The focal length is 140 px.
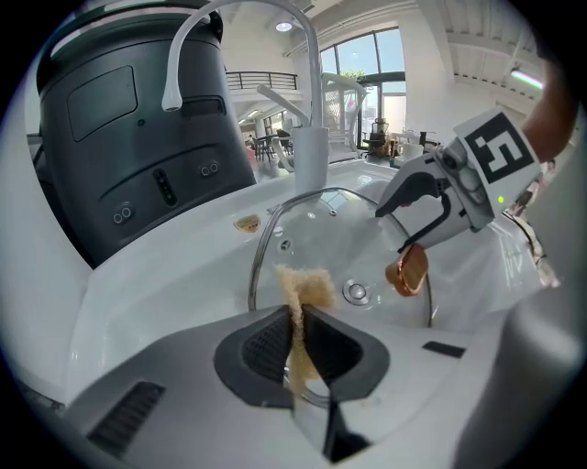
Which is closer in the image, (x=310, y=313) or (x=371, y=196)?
(x=310, y=313)

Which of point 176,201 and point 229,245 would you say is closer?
point 229,245

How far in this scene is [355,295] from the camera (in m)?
0.260

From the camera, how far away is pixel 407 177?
0.145 m

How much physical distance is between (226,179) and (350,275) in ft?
1.349

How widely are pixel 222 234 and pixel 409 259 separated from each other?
0.230 m

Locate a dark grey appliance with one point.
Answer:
(138, 120)

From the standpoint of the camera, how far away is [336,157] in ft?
2.567

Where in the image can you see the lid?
(339, 243)

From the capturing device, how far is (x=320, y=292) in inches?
4.50

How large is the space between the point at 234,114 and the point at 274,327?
51.1cm

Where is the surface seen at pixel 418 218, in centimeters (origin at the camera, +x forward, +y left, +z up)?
(24.0, -27.0, 3.3)

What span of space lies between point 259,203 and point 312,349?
0.219 m

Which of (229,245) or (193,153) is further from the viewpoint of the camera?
(193,153)

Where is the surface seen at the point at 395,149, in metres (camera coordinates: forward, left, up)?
(2.836, -2.678, 2.248)

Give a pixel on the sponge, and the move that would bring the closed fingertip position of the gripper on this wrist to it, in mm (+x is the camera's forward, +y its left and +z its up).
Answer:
[302, 291], offset (-4, 2, 6)

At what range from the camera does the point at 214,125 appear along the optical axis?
27.0 cm

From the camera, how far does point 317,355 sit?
80 millimetres

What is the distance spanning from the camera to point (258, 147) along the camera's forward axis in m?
4.053

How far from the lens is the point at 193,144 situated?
24.9 cm
